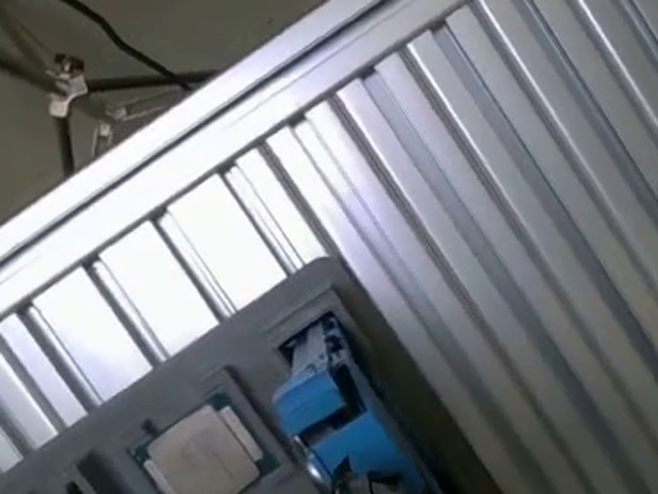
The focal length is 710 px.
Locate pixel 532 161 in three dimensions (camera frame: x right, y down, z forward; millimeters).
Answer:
(98, -41, 347)

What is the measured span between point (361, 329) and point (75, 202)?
14.9 centimetres

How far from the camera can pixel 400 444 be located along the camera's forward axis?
188mm

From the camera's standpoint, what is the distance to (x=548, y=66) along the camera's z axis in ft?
1.129

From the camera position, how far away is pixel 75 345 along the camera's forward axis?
0.334 meters

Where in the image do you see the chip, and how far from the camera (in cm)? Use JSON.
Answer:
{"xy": [202, 459], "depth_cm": 31.8}

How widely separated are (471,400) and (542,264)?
0.244 feet

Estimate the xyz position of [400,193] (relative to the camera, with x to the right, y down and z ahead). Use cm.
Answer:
(3.4, -2.5, 34.2)

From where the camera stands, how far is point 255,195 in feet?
1.110

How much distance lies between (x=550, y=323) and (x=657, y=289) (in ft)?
0.181

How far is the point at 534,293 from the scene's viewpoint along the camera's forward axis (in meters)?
0.343

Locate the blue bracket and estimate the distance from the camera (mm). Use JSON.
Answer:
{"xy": [329, 409], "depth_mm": 198}

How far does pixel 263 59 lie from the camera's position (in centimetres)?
33.8

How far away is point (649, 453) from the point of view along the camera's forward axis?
0.344 m

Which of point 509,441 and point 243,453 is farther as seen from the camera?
point 509,441

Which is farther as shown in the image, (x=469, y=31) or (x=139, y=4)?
(x=139, y=4)

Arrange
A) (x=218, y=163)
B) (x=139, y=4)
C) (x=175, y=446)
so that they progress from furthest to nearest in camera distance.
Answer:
(x=139, y=4) → (x=218, y=163) → (x=175, y=446)

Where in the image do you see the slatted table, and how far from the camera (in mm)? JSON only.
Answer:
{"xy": [633, 207], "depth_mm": 345}

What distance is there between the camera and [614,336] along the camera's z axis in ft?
1.128

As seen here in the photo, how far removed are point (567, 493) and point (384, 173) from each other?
0.180m
